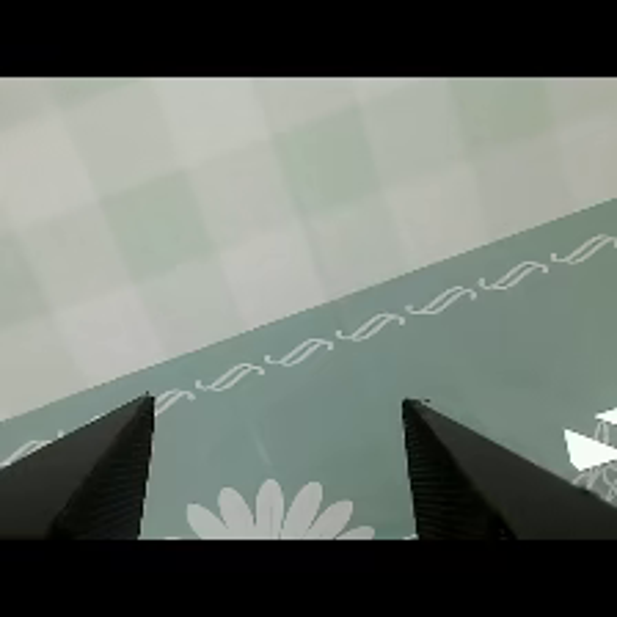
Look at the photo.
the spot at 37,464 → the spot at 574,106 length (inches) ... 10.9
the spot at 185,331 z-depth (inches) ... 11.9
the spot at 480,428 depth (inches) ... 12.9
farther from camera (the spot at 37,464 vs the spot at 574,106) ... spot at 574,106
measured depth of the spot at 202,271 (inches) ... 11.6
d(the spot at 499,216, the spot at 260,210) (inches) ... 4.2
